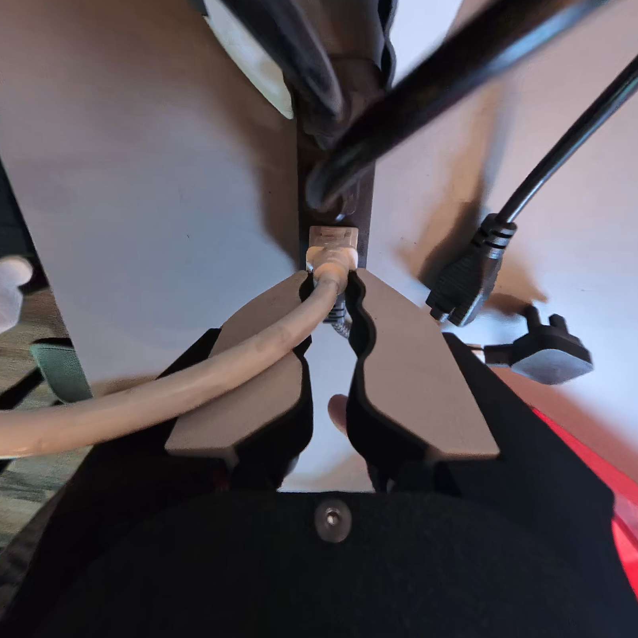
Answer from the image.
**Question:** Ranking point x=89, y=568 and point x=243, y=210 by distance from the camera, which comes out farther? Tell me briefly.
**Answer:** Point x=243, y=210, it's more distant.

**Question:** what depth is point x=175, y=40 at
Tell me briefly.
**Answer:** Looks like 14.8 cm.

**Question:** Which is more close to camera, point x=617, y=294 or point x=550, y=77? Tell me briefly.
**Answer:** Closer: point x=550, y=77

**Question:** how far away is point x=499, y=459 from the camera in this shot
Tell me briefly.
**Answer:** Its depth is about 6.2 cm.

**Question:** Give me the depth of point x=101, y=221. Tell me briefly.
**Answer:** Its depth is about 20.7 cm.

